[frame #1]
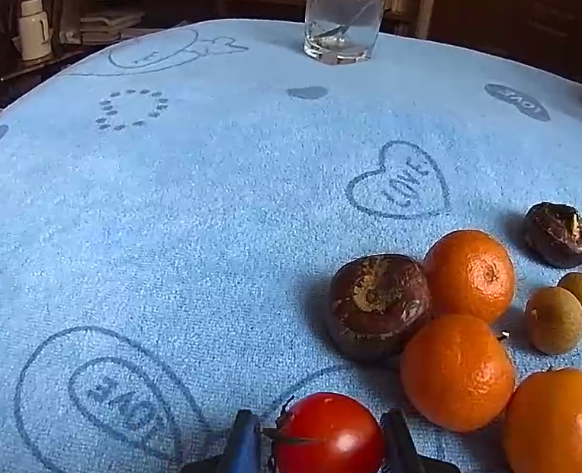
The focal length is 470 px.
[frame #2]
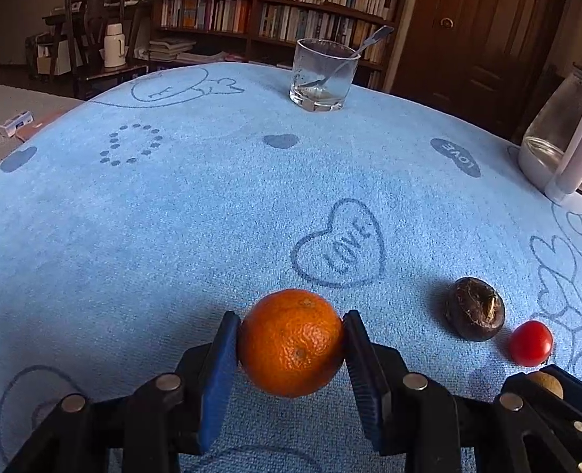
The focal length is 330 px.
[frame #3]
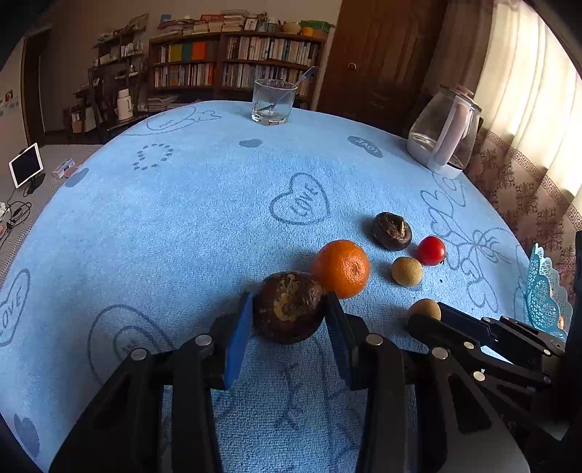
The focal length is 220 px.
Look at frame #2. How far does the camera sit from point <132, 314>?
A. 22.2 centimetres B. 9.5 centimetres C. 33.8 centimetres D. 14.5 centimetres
D.
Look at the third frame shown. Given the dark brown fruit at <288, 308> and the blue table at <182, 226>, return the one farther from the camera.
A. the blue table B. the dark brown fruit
A.
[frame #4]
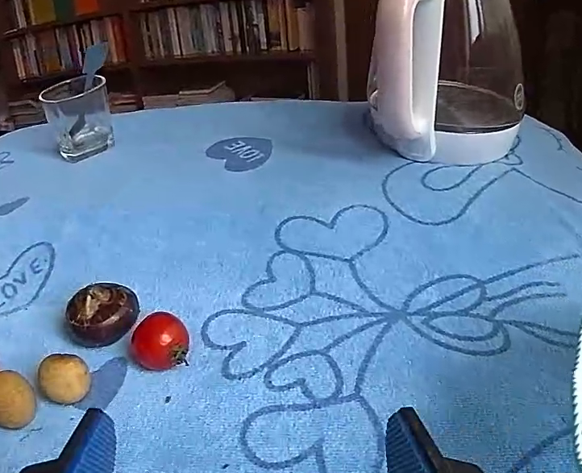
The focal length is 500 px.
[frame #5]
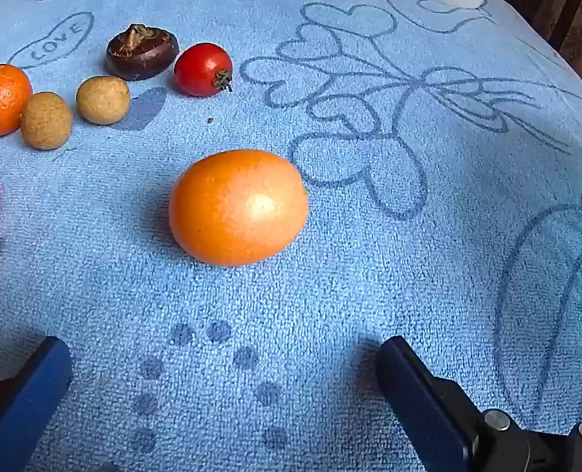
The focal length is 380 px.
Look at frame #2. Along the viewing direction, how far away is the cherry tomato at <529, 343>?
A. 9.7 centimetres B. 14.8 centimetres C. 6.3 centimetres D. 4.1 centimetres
B.
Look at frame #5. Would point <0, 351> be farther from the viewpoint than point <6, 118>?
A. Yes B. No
B.
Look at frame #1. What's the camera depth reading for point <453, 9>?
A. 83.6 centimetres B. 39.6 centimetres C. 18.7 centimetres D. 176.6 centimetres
D.
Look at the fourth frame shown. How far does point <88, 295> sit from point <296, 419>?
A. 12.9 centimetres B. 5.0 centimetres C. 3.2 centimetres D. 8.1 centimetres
A.
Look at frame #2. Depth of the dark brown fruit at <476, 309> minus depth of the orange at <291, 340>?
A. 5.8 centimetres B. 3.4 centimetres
A.
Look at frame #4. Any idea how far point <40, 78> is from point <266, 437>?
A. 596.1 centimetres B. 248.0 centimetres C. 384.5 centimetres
B.
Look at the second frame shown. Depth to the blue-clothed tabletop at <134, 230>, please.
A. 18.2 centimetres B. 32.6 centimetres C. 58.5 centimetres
A.
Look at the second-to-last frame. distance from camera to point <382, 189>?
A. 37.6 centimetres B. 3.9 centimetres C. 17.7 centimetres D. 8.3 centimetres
A.
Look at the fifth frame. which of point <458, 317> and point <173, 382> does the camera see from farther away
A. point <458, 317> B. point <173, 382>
A.
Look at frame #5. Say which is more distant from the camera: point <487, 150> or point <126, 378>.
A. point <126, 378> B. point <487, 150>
B.
